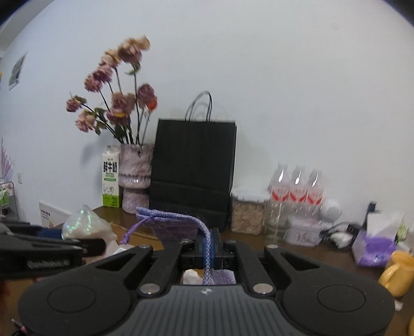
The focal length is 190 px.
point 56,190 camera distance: 0.88m
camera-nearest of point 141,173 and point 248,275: Point 248,275
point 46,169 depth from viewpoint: 0.88m
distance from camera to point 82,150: 0.79m
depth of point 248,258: 0.08m
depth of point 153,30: 0.62m
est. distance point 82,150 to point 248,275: 0.98m
